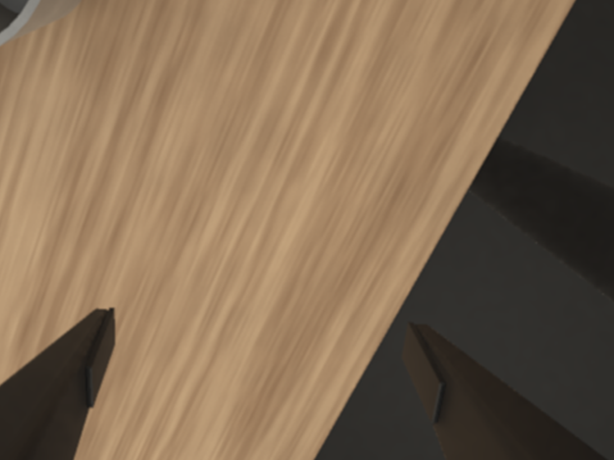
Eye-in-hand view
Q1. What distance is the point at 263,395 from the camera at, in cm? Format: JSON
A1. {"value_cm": 36.2}

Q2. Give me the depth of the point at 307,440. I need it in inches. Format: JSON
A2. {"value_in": 14.7}

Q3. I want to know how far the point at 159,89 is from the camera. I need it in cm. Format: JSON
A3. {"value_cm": 30.5}

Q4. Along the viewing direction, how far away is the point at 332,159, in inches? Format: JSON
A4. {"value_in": 12.7}

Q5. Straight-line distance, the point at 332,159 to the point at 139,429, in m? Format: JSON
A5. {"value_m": 0.194}

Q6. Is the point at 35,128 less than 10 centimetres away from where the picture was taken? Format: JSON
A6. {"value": false}

